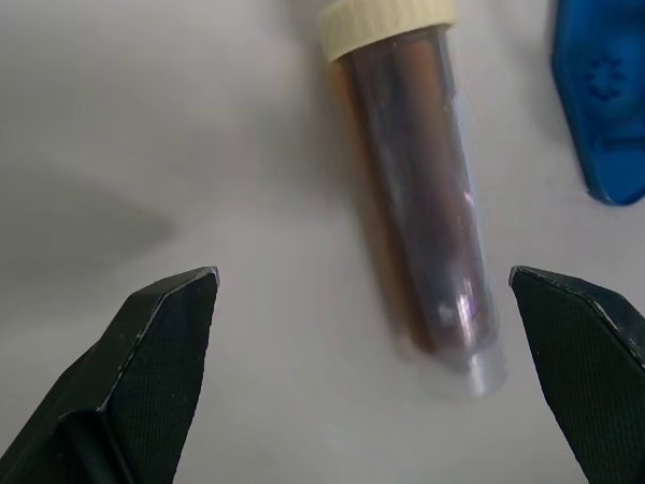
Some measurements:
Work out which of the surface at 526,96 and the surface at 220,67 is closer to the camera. the surface at 220,67
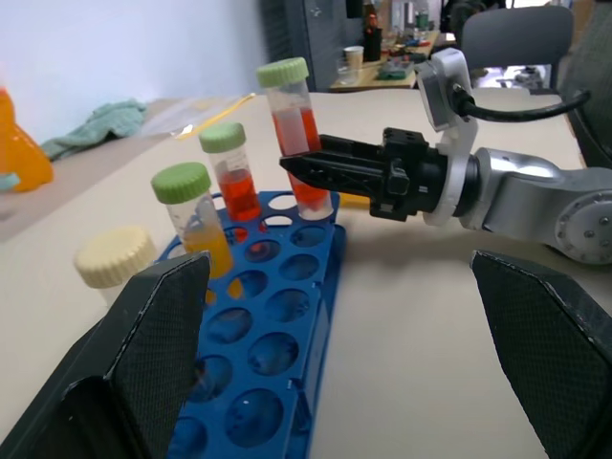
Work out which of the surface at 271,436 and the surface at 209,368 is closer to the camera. the surface at 271,436
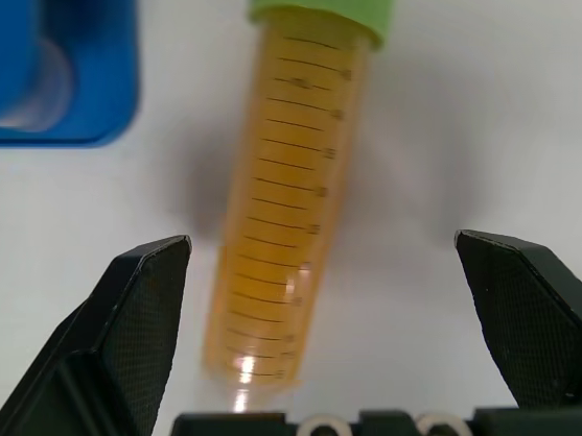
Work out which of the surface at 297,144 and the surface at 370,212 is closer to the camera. the surface at 297,144
